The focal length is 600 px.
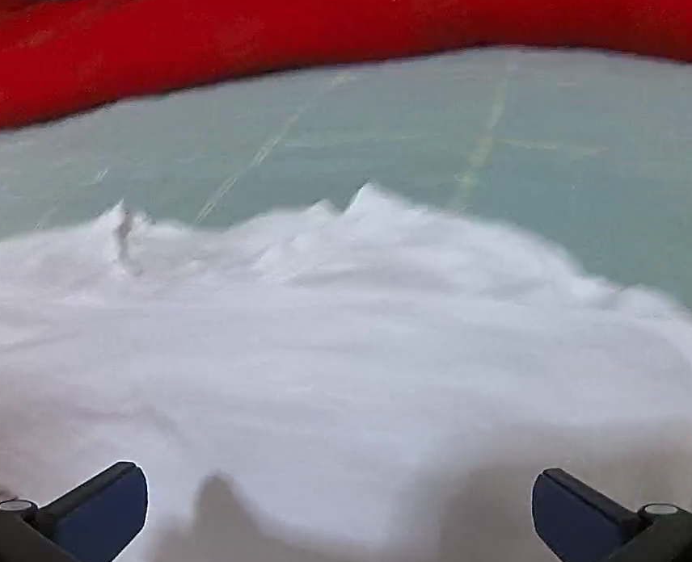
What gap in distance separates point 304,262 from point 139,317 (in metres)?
0.083

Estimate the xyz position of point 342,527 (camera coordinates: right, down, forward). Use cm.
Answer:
(-0.1, 7.3, 16.8)

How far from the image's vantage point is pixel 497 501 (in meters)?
0.166

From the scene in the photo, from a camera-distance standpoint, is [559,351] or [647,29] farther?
[647,29]

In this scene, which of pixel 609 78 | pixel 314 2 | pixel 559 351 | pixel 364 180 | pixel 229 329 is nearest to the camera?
pixel 559 351

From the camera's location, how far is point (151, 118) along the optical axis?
57.0cm

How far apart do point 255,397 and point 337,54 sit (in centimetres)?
42.0

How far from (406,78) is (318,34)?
0.345 ft

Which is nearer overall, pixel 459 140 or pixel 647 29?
pixel 459 140

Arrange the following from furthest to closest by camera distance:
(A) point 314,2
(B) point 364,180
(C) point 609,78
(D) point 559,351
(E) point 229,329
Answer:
(A) point 314,2
(C) point 609,78
(B) point 364,180
(E) point 229,329
(D) point 559,351

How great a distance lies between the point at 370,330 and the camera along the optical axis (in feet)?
0.769

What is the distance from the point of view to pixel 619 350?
203mm

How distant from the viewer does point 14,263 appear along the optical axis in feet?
1.186

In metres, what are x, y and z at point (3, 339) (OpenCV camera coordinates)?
(-0.185, 0.028, 0.287)

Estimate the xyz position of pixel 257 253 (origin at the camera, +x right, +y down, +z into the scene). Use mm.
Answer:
(-44, -14, 296)

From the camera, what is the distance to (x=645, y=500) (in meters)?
0.156

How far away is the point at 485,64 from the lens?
495 mm

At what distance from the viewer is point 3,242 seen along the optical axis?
0.396 m

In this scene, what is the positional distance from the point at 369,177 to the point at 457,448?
21.5 centimetres

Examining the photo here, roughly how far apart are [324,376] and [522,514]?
0.294 feet

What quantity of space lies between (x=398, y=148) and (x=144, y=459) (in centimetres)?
26.1

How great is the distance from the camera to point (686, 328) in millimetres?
207

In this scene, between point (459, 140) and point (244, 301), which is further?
point (459, 140)
